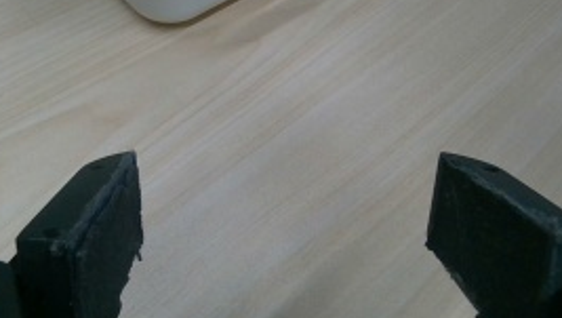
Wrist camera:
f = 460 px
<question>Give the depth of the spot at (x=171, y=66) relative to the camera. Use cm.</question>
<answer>21.6cm</answer>
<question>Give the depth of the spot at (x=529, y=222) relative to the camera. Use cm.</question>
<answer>7.6cm</answer>
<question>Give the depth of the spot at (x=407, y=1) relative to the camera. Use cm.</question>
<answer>25.6cm</answer>
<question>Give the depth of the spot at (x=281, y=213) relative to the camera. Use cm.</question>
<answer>18.0cm</answer>
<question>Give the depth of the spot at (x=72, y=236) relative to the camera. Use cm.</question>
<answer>6.5cm</answer>
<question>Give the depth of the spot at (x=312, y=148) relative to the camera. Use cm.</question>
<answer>19.8cm</answer>
